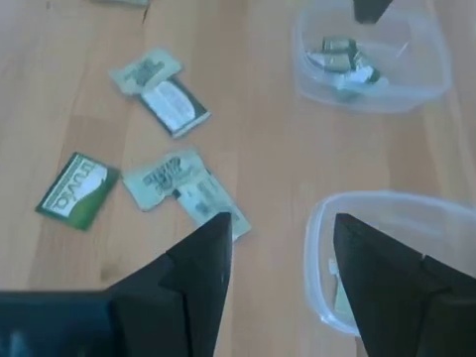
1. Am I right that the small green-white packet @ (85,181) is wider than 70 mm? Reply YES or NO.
NO
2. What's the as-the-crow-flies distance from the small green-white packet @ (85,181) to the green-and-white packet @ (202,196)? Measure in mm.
90 mm
